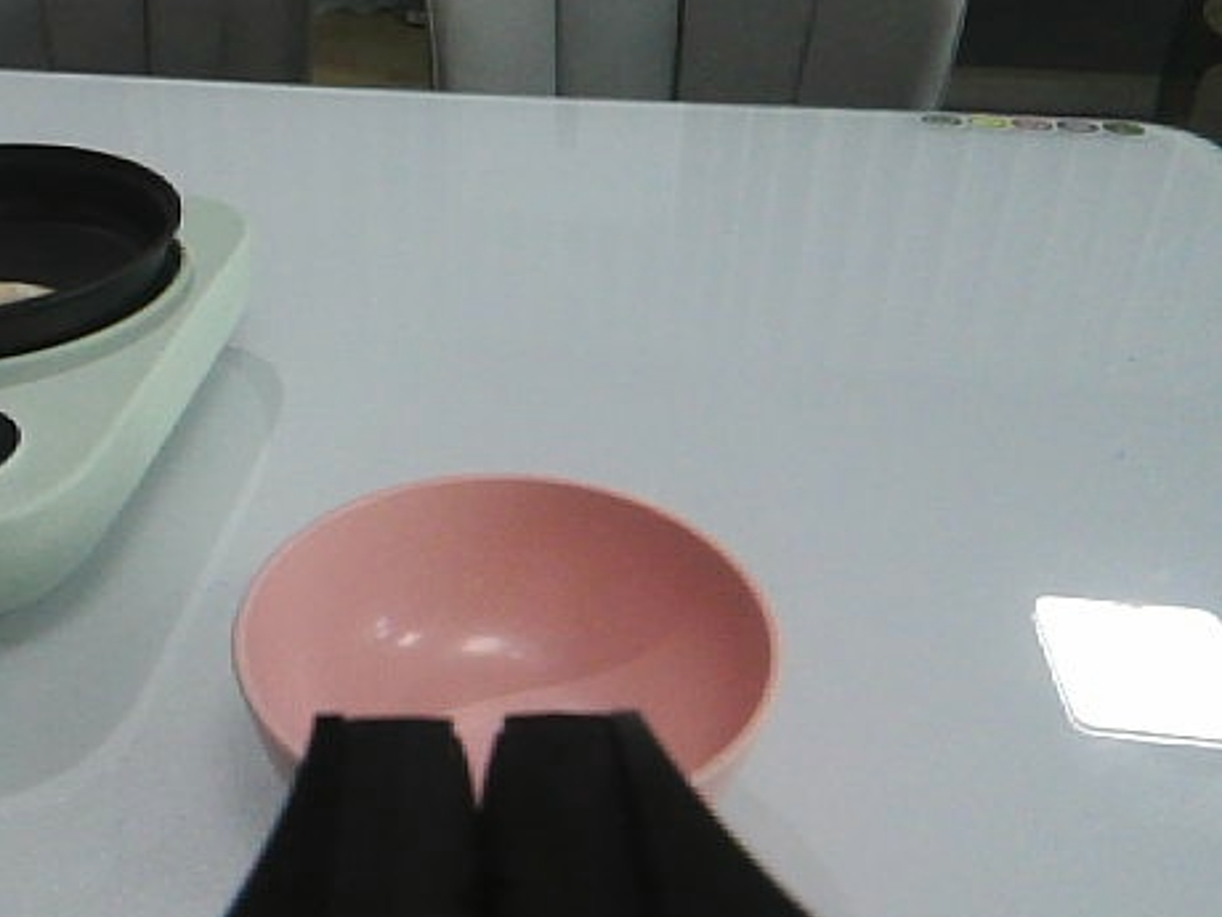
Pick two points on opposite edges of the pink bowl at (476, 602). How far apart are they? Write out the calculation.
Real size ≈ 13.6 cm
Opposite edges: (237, 620), (774, 639)
Size in pixels = sqrt((774 - 237)^2 + (639 - 620)^2) = 537 px
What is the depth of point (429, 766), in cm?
10.2
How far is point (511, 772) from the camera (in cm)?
10.4
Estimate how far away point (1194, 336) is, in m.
0.602
